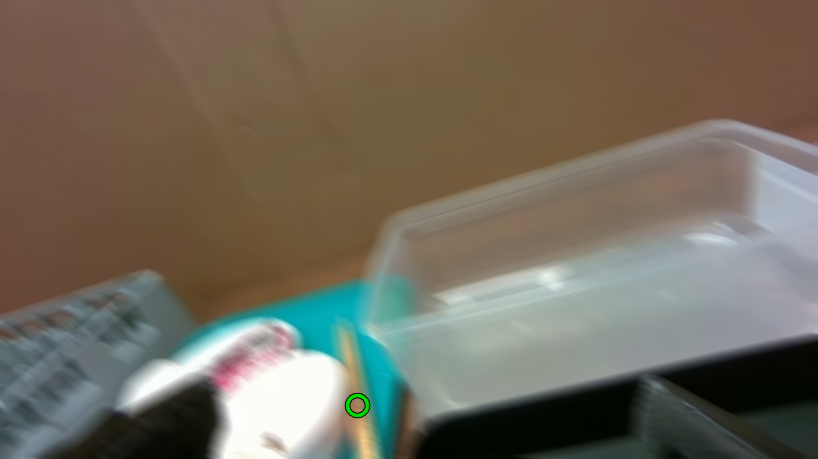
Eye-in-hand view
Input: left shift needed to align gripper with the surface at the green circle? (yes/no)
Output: Yes.
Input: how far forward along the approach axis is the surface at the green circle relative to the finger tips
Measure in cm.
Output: 19.1 cm or so.
